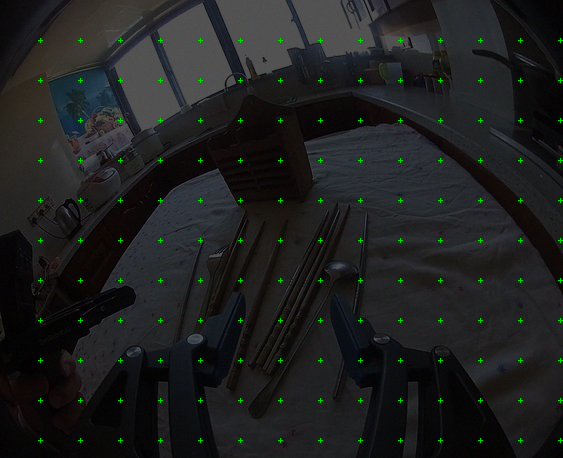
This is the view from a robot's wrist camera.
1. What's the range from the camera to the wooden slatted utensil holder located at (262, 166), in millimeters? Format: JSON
{"estimate_mm": 326}
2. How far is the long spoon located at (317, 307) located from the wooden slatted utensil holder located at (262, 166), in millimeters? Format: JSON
{"estimate_mm": 231}
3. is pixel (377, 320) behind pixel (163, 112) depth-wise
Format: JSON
{"estimate": false}
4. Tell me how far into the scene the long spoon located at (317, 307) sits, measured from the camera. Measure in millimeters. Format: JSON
{"estimate_mm": 201}
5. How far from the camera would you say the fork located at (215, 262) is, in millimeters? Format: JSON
{"estimate_mm": 283}
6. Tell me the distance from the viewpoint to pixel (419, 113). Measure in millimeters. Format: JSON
{"estimate_mm": 401}
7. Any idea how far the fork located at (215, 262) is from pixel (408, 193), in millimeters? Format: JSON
{"estimate_mm": 294}
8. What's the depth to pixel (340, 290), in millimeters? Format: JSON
{"estimate_mm": 205}
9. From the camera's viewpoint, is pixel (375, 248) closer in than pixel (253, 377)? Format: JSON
{"estimate": false}
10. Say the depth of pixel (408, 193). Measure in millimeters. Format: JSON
{"estimate_mm": 279}
